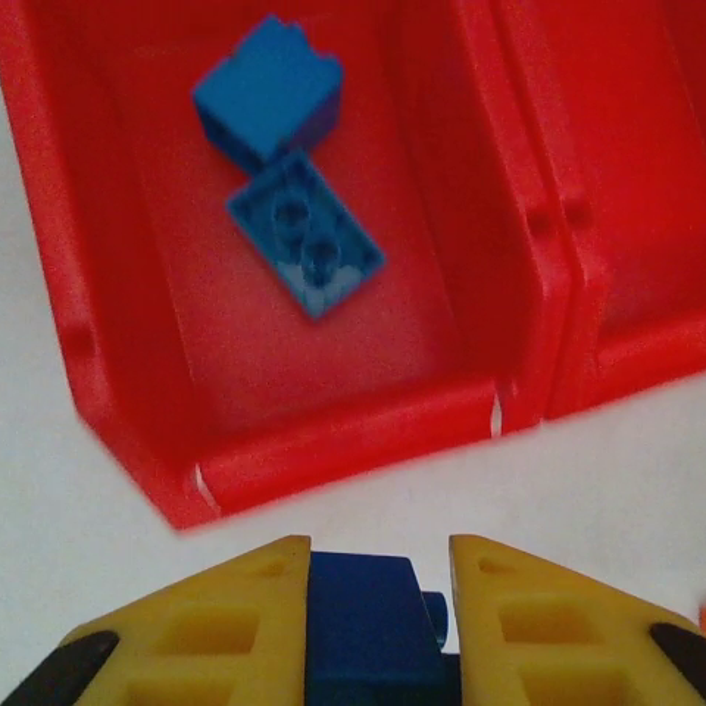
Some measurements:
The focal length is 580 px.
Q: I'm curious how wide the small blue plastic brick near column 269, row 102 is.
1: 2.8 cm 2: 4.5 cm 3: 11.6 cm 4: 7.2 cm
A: 2
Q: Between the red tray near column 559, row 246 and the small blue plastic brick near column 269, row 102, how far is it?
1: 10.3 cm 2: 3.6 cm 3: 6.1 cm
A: 1
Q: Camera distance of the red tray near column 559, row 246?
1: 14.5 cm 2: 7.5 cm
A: 1
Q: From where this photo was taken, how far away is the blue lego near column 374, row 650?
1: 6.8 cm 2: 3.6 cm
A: 1
